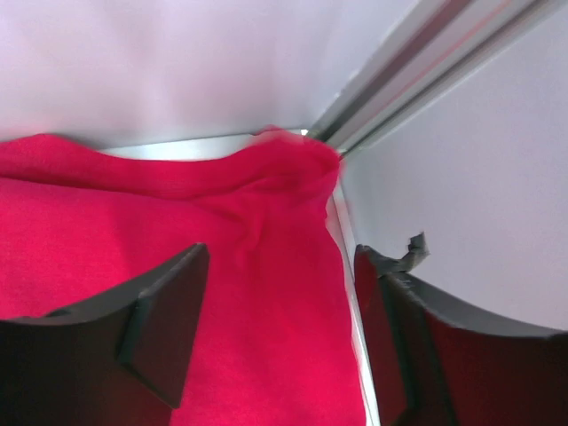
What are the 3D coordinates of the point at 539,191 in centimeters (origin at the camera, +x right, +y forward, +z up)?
(10.7, 14.4, 0.9)

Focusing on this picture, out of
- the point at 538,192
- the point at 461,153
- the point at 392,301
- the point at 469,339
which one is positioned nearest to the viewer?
the point at 469,339

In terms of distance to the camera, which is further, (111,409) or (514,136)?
(514,136)

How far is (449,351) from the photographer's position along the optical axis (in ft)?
0.212

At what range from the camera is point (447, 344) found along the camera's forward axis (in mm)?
65

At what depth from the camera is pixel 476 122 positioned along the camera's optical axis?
16.4 centimetres

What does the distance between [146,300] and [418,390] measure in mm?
69

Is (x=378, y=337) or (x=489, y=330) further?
(x=378, y=337)

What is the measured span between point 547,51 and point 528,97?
17 mm

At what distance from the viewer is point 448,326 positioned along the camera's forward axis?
67 millimetres

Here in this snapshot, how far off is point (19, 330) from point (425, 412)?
79 millimetres

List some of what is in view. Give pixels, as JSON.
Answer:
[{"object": "metal corner post", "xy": [426, 62]}]

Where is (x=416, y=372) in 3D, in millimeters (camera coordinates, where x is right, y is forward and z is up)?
(31, 81, -37)

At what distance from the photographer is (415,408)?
0.081m

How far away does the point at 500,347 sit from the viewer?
0.162 ft

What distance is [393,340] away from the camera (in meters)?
0.097

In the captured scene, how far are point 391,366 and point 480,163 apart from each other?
0.116m

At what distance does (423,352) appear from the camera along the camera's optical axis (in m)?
0.076
